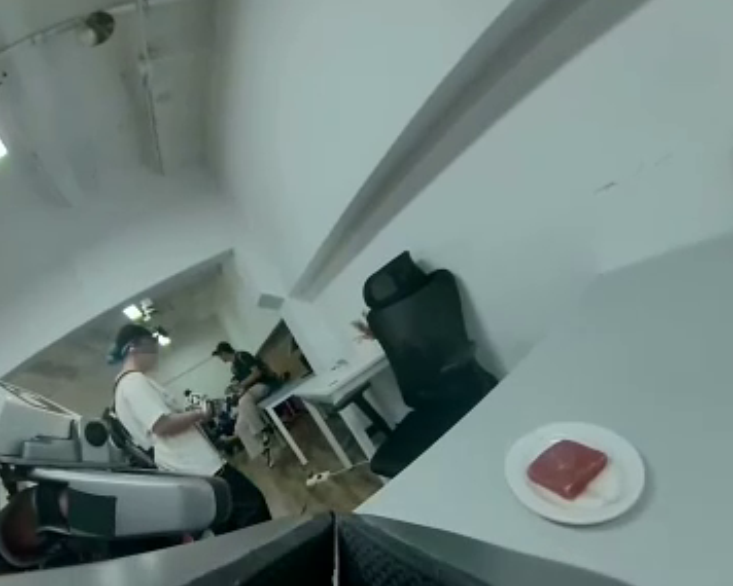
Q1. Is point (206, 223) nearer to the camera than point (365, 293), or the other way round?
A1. Point (365, 293)

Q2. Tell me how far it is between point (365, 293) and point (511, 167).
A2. 0.86 m

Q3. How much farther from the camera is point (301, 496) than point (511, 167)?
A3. 1.13 m

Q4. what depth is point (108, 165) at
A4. 2.21 m

